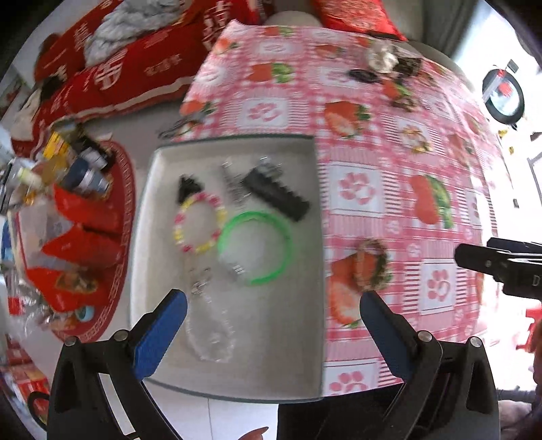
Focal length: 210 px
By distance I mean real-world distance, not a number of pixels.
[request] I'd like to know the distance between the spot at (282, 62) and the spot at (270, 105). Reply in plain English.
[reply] ~148 mm
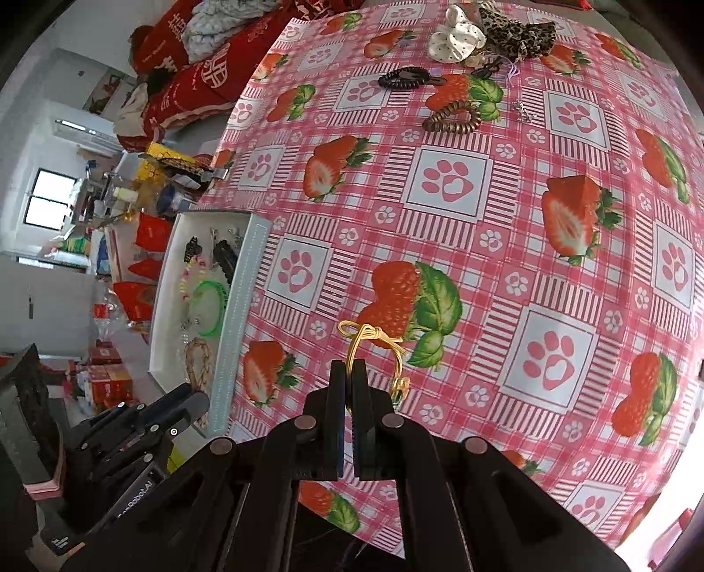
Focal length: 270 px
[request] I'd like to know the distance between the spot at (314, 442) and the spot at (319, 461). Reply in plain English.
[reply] ~8 mm
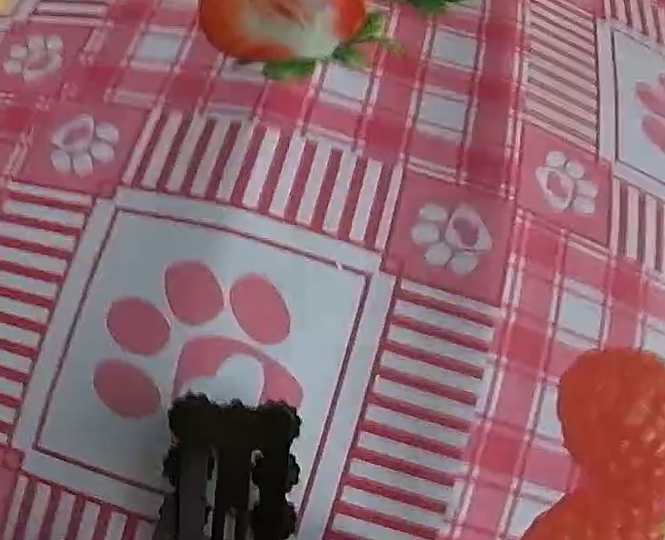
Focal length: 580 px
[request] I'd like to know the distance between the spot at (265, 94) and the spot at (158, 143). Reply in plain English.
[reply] ~31 mm
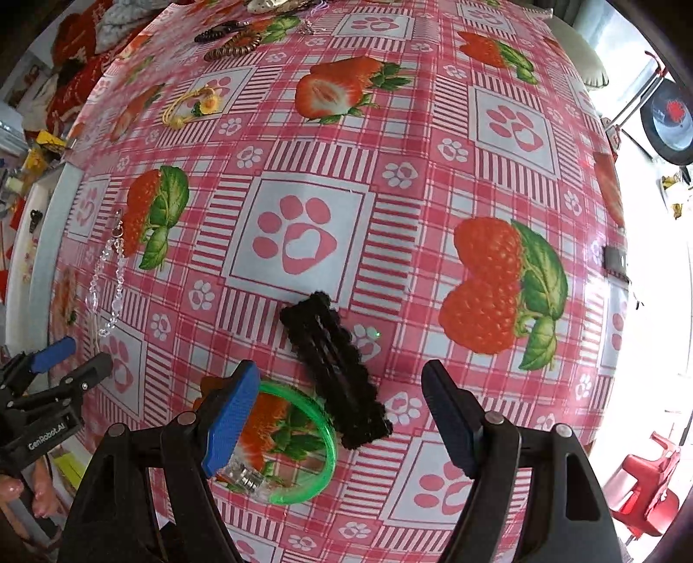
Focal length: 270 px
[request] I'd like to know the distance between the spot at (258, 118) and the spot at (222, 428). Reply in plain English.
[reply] ~190 mm
